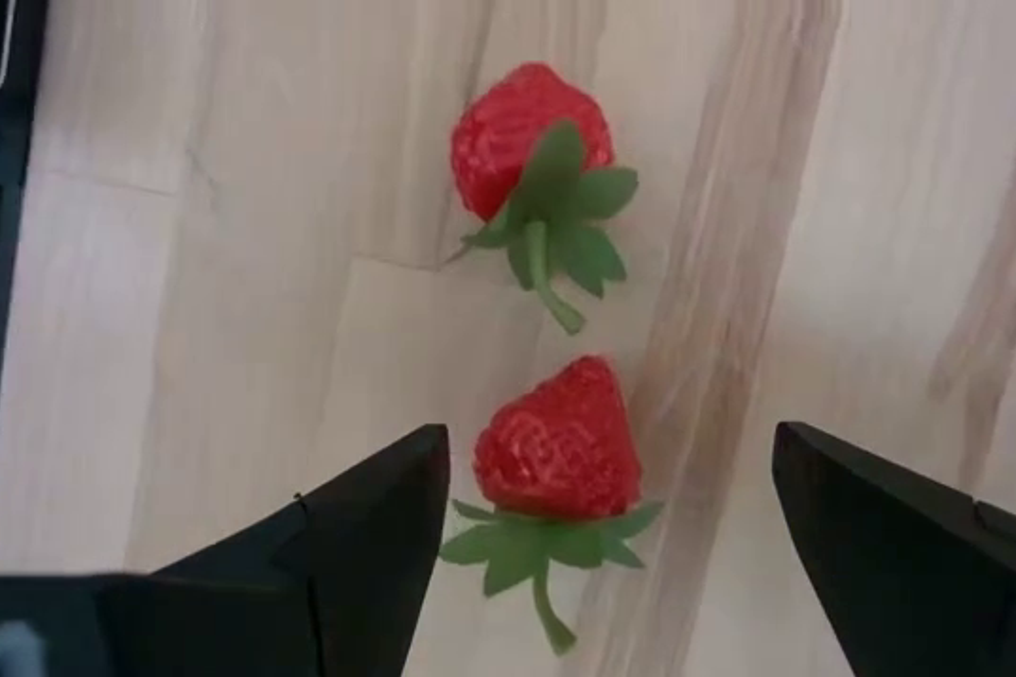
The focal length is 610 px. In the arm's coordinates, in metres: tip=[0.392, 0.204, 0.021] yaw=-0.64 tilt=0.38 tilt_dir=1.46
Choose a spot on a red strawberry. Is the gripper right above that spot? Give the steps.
Red strawberry: pixel (555, 464)
Where the gripper would land: (610, 448)
Error right in the image: about -0.010 m
Error up in the image: about -0.002 m
Image right, in the arm's axes = (cos(yaw), sin(yaw)) = (cos(-0.64), sin(-0.64)) = (0.802, -0.597)
Image up, in the arm's axes = (-sin(yaw), cos(yaw)) = (0.597, 0.802)
Move = error right * image right + error up * image up = -0.010 * (0.802, -0.597) + (-0.002) * (0.597, 0.802) = (-0.009, 0.004) m
Goal = tip + move = (0.392, 0.204) + (-0.009, 0.004) = (0.383, 0.208) m
Length of the move = sqrt((-0.009)^2 + 0.004^2) = 0.010 m
Lined up (within 0.02 m)? 0.010 < 0.02, so yes
